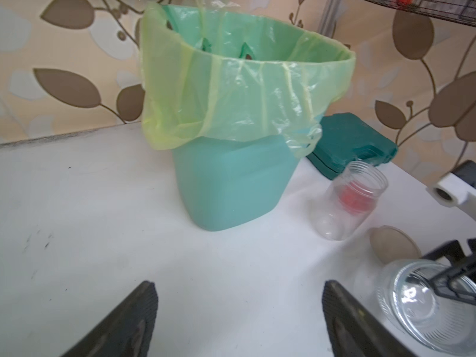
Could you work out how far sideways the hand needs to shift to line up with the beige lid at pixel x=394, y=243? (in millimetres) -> 284 mm to the right
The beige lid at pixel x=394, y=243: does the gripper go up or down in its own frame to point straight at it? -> down
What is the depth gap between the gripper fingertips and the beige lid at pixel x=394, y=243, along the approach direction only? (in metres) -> approx. 0.213 m
